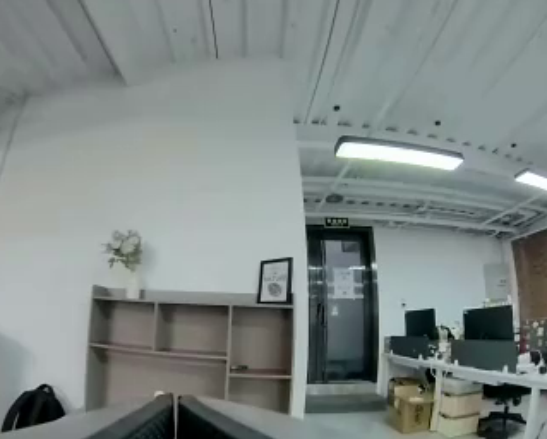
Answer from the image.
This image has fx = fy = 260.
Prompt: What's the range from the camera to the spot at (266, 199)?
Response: 133 cm.

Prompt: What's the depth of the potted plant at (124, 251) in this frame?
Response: 98 cm.

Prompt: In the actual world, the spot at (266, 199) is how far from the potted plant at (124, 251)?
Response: 73 cm.

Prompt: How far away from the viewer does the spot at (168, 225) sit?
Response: 120 cm.

